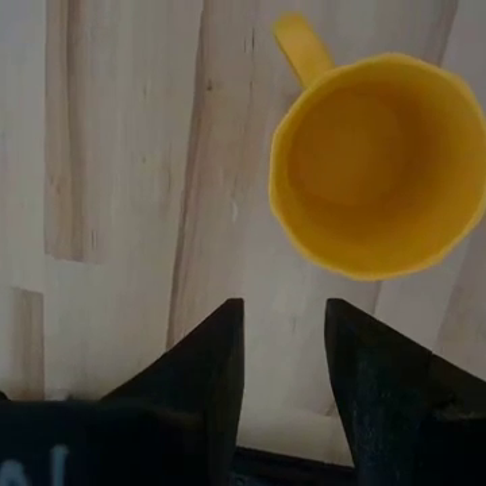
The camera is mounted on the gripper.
If a spotlight crossed the photo starting at the left edge, would it light the yellow-orange mug before or after lighting the centre?
After

Suppose the left side of the image were blacked out. Would the yellow-orange mug be hidden?
No

